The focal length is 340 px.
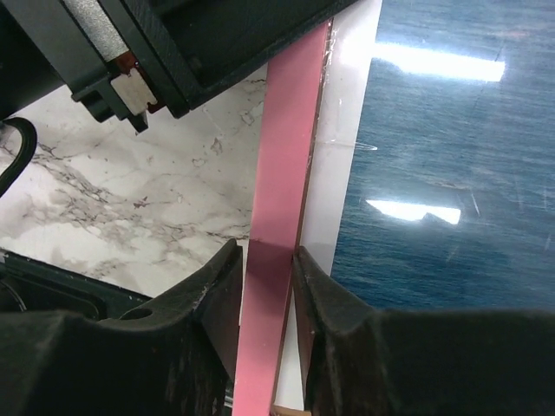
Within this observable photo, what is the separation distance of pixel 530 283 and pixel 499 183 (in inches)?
2.09

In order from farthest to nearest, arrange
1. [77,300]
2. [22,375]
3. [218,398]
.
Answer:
[77,300] > [218,398] > [22,375]

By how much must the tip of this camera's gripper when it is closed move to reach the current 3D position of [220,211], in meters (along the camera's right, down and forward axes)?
(-0.034, -0.019, 0.077)

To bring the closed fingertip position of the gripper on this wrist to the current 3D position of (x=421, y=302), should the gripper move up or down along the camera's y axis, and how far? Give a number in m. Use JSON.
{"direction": "down", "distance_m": 0.028}

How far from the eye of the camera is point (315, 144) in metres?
0.160

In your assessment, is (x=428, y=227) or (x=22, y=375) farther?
(x=428, y=227)

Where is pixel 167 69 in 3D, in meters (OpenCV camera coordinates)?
(-0.028, -0.035, 0.084)

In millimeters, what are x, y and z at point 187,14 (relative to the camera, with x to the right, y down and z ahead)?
(-26, -54, 93)

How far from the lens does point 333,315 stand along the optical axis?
0.074 metres

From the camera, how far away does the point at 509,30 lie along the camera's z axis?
0.438ft

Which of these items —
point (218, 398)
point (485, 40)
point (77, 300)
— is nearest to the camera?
point (218, 398)

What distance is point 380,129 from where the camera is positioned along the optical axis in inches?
5.87

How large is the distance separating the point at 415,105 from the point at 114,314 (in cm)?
27.5

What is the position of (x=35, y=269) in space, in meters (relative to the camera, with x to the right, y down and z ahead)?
(-0.214, 0.051, 0.294)

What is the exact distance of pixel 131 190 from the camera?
9.55 inches

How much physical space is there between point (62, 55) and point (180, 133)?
14.6cm

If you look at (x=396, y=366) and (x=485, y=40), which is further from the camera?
(x=485, y=40)

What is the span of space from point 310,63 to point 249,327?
0.114 m

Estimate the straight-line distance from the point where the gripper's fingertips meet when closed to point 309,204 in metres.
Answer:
0.039

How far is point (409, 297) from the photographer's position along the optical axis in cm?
17.6

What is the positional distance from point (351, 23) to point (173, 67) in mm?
91

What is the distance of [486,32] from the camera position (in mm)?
134

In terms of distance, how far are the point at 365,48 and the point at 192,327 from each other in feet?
0.425

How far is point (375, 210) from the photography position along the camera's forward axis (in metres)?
0.163

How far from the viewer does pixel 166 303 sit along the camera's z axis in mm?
84

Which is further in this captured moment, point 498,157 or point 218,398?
point 498,157

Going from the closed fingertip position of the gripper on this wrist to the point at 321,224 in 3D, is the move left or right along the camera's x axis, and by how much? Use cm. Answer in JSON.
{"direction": "right", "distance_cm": 2.7}
